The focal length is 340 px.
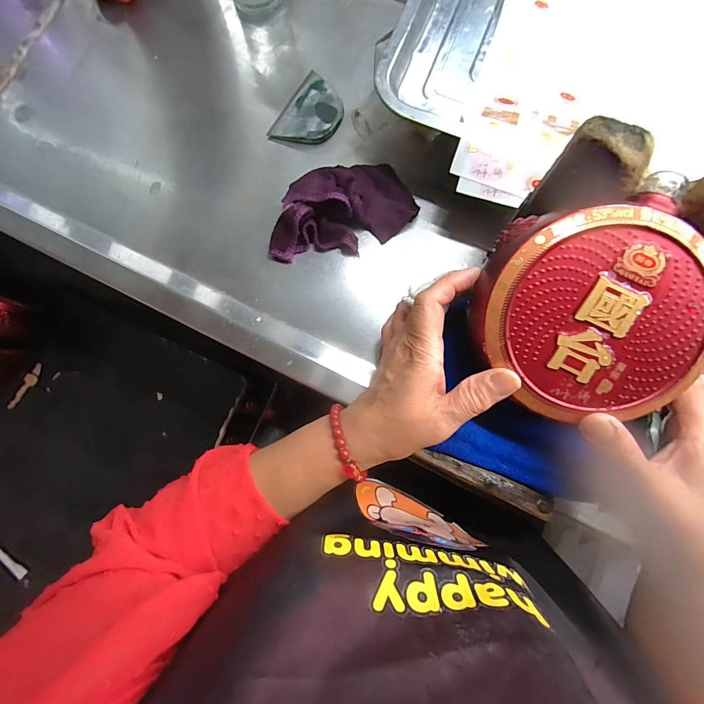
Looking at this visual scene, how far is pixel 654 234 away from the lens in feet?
0.615

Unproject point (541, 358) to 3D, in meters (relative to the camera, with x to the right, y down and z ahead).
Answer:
(0.117, 0.004, 0.209)

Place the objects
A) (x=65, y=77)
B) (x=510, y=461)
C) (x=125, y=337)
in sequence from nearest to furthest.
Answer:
1. (x=510, y=461)
2. (x=65, y=77)
3. (x=125, y=337)

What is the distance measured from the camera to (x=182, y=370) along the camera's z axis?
0.575 m

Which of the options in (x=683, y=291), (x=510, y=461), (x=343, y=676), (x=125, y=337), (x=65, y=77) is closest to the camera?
(x=343, y=676)

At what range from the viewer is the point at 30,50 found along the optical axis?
38.6 centimetres

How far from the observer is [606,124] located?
0.645ft

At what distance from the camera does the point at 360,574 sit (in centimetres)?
19.8

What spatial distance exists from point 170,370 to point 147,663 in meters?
0.475

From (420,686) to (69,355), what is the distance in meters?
0.696

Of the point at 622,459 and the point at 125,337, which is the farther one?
the point at 125,337

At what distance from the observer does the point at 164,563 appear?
0.231m

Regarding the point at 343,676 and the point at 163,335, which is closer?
the point at 343,676

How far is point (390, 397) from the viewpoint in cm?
22.7

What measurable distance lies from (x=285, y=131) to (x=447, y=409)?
327mm

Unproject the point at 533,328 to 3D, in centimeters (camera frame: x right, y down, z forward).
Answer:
(11.1, -1.5, 20.7)

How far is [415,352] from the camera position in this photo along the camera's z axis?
0.223 meters

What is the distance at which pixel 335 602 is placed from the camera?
18.3 centimetres

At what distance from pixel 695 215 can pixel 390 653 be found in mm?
300

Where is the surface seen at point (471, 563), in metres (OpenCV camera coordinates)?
(0.077, 0.136, 0.217)

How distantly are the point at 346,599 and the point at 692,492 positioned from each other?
0.206 metres

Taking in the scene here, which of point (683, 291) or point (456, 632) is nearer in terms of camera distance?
point (456, 632)

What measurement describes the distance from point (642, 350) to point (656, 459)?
7.3 centimetres
